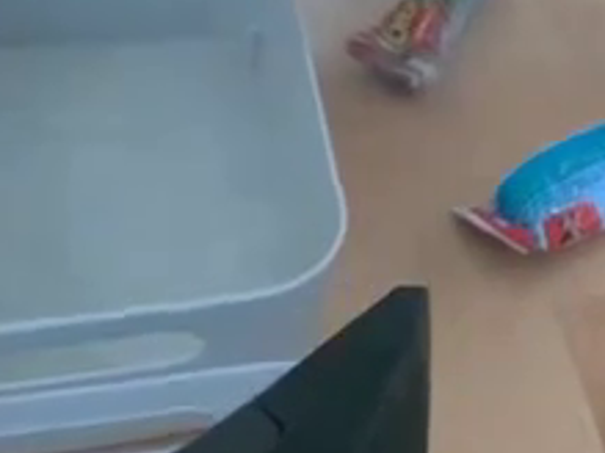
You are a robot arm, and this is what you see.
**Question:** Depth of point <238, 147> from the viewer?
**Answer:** About 0.360 meters from the camera.

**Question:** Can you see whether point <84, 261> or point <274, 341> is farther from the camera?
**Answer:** The farther one is point <84, 261>.

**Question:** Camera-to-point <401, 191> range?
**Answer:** Maybe 0.350 meters.

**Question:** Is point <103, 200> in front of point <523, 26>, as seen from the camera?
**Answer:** Yes.

